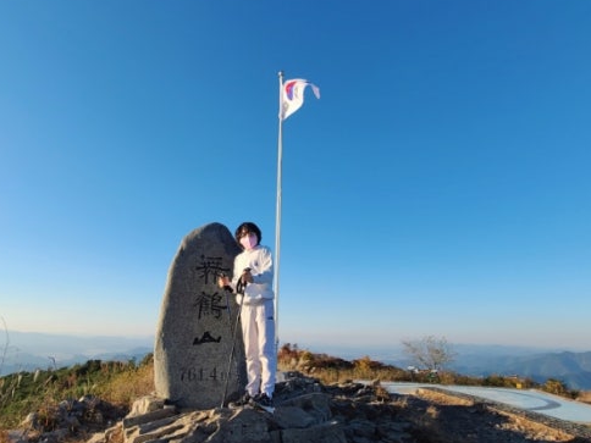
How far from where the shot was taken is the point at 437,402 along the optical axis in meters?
11.6

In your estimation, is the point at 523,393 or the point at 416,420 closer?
the point at 416,420

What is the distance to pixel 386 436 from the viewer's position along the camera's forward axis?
744cm

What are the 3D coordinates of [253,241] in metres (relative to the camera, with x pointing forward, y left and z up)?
(6.55, 0.67, -0.30)

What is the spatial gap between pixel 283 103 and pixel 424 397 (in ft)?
28.3

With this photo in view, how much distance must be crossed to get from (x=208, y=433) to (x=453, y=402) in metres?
8.38

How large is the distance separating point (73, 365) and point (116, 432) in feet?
35.3

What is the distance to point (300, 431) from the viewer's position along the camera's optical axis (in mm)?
5348

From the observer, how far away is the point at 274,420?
544 cm

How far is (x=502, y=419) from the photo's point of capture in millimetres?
10159

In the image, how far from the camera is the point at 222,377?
689 cm

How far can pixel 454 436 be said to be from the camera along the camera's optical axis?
27.6 ft

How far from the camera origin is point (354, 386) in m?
11.5

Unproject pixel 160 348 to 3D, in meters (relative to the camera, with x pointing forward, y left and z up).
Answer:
(6.82, 2.16, -2.02)

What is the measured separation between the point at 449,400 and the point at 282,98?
8805 millimetres

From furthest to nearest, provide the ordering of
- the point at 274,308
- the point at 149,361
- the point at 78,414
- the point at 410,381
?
the point at 410,381 → the point at 149,361 → the point at 78,414 → the point at 274,308

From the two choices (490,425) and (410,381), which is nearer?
(490,425)

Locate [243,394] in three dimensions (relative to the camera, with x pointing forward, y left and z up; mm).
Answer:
(6809, 842, -2670)

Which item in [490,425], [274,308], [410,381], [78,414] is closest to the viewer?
[274,308]

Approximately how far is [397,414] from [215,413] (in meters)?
4.92

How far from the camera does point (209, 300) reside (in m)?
7.01

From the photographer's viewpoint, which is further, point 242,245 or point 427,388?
point 427,388

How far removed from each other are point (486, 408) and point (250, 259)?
7726mm
